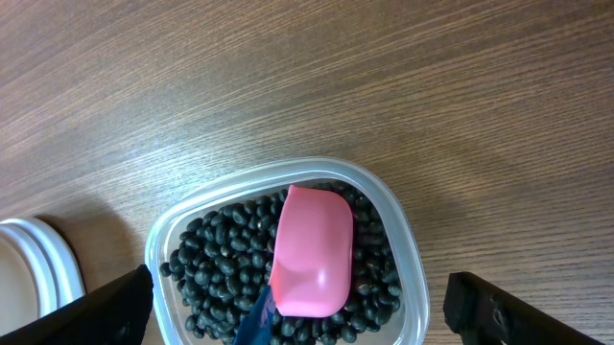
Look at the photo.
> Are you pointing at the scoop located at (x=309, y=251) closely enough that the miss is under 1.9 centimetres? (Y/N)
N
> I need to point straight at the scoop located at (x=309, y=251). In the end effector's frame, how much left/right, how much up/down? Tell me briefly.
You'd move 0.3 centimetres to the right and 3.2 centimetres down.
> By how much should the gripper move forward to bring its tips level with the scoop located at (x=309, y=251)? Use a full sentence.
The along-axis distance from the fingertips to the scoop located at (x=309, y=251) works out to 5.5 centimetres.
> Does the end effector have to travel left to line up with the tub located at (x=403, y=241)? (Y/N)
N
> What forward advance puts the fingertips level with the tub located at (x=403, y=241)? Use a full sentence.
Counting only the direction the gripper points, the tub located at (x=403, y=241) is ahead of the jaw tips by 4.7 centimetres.
